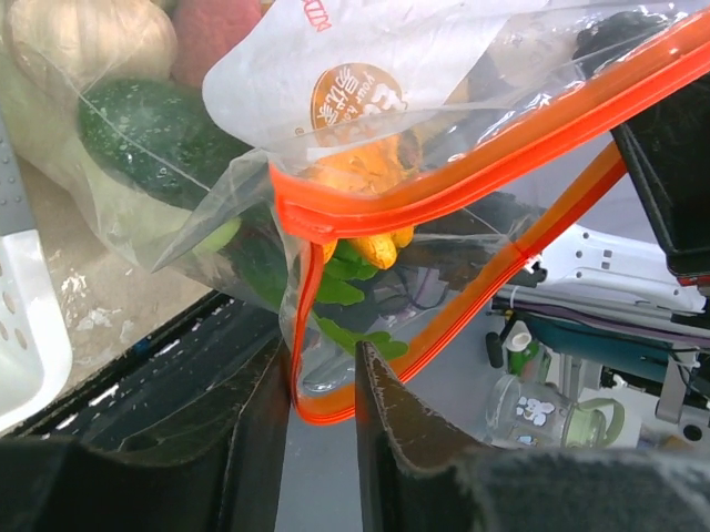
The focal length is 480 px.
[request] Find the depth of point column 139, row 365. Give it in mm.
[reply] about 292 millimetres
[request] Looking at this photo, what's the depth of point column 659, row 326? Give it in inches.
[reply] about 25.7 inches
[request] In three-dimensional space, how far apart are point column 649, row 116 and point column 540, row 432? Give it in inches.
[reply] about 29.5 inches
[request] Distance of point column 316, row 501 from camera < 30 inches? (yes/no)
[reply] yes
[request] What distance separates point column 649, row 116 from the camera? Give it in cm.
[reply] about 12.4 centimetres
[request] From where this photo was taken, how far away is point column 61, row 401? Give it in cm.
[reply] about 25.8 centimetres
